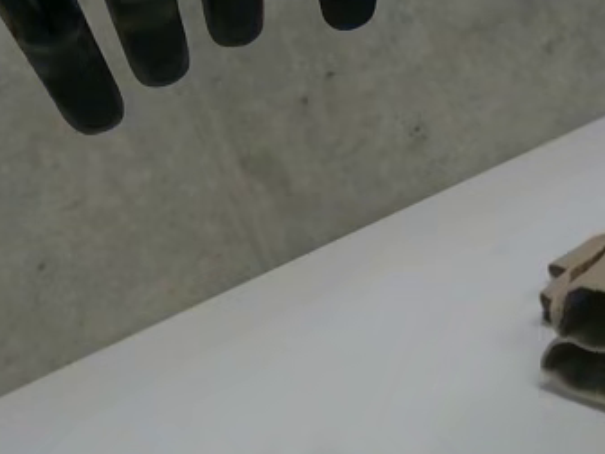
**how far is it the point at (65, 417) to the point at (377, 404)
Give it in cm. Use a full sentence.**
The point at (65, 417) and the point at (377, 404) are 29.9 cm apart.

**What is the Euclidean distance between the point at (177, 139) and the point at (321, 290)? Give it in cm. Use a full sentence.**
A string stretched from the point at (177, 139) to the point at (321, 290) would measure 22.3 cm.

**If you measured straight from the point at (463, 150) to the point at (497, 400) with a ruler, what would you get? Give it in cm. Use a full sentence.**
Between the point at (463, 150) and the point at (497, 400), the distance is 51.7 cm.

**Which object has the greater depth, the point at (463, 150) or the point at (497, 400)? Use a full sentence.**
Checking the point at (463, 150) against the point at (497, 400), the farther from the camera turns out to be the point at (463, 150).

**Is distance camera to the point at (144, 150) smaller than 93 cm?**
Yep

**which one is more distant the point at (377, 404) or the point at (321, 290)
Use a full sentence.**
Of the point at (377, 404) and the point at (321, 290), the more distant from the viewpoint is the point at (321, 290).

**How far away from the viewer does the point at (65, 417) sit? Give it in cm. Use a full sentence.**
The estimated depth of the point at (65, 417) from the camera is 57.5 cm.

